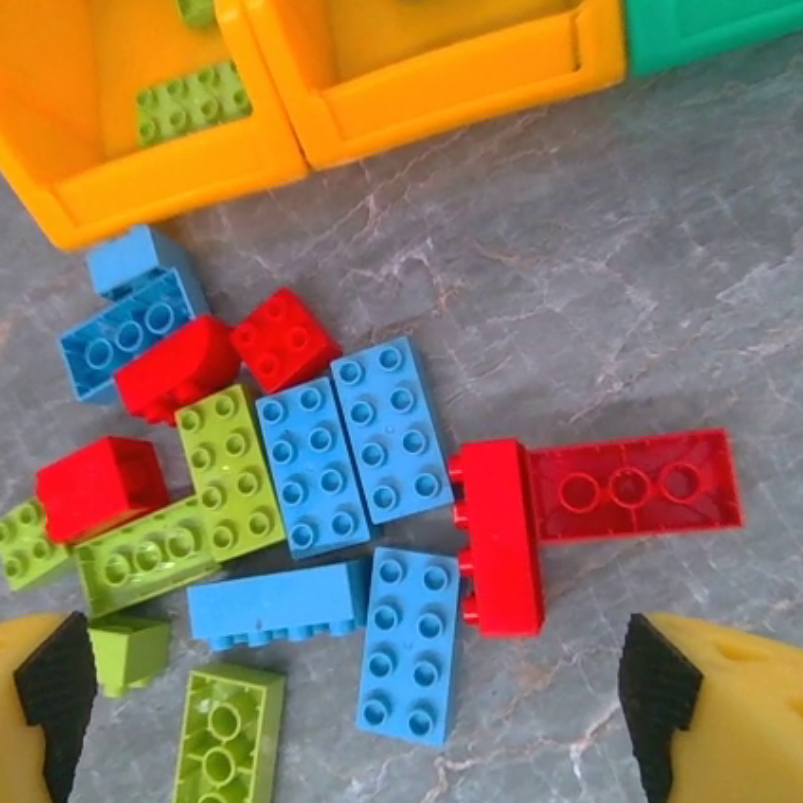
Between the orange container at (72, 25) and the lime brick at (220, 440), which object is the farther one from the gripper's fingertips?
The orange container
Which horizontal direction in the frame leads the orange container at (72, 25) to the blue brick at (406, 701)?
Right
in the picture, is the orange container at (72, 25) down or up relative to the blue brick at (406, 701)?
Up
